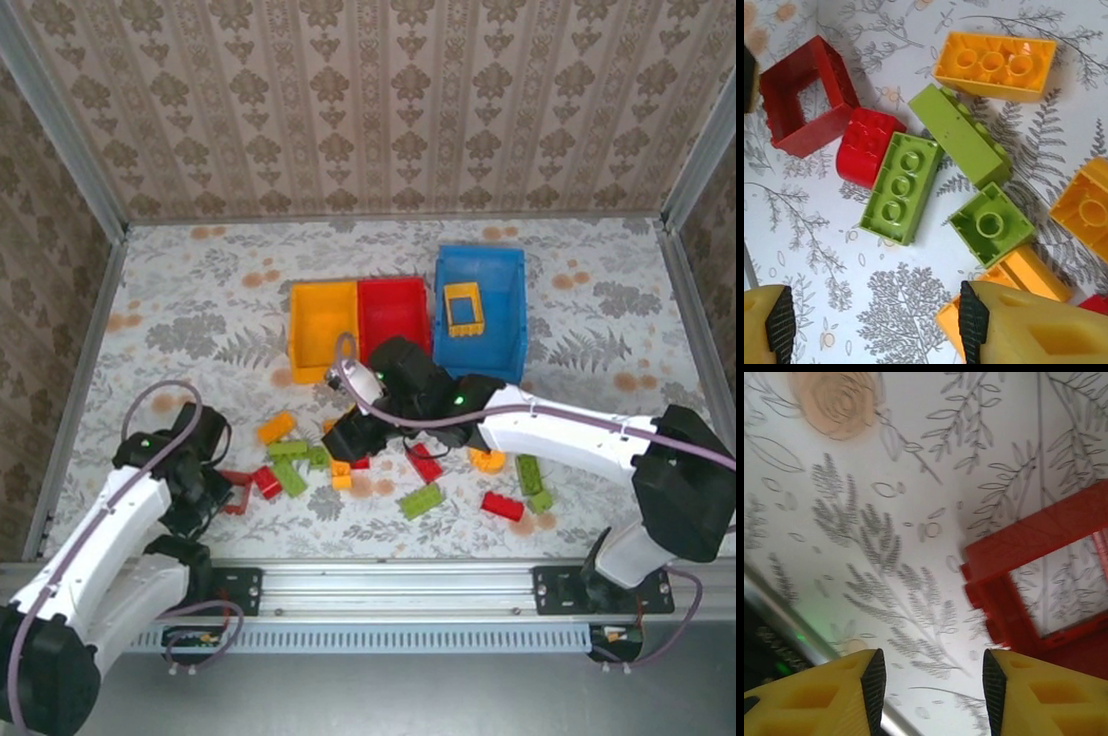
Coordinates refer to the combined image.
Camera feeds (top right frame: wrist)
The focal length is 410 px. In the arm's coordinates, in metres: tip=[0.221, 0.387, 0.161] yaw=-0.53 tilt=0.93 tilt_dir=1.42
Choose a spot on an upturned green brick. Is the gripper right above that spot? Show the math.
Upturned green brick: pixel (991, 224)
Spot straight below the gripper: (997, 309)
Offset right in the image ≈ 0.005 m
Offset up in the image ≈ 0.041 m
Image right, in the arm's axes = (cos(yaw), sin(yaw)) = (cos(-0.53), sin(-0.53)) = (0.863, -0.506)
Image up, in the arm's axes = (-sin(yaw), cos(yaw)) = (0.506, 0.863)
Move = offset right × image right + offset up × image up = 0.005 × (0.863, -0.506) + 0.041 × (0.506, 0.863) = (0.025, 0.033) m
Target = tip + move = (0.221, 0.387) + (0.025, 0.033) = (0.246, 0.420) m
Length of the move = √(0.025² + 0.033²) = 0.041 m
Lined up (within 0.02 m)? 0.041 ≥ 0.02, so no
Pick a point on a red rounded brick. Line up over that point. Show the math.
Red rounded brick: pixel (869, 146)
Spot straight below the gripper: (997, 309)
Offset right in the image ≈ -0.063 m
Offset up in the image ≈ 0.098 m
Image right, in the arm's axes = (cos(yaw), sin(yaw)) = (cos(-0.53), sin(-0.53)) = (0.863, -0.506)
Image up, in the arm's axes = (-sin(yaw), cos(yaw)) = (0.506, 0.863)
Move = offset right × image right + offset up × image up = -0.063 × (0.863, -0.506) + 0.098 × (0.506, 0.863) = (-0.005, 0.116) m
Target = tip + move = (0.221, 0.387) + (-0.005, 0.116) = (0.216, 0.503) m
Length of the move = √((-0.005)² + 0.116²) = 0.116 m
Already lined up (within 0.02 m)? 0.116 ≥ 0.02, so no
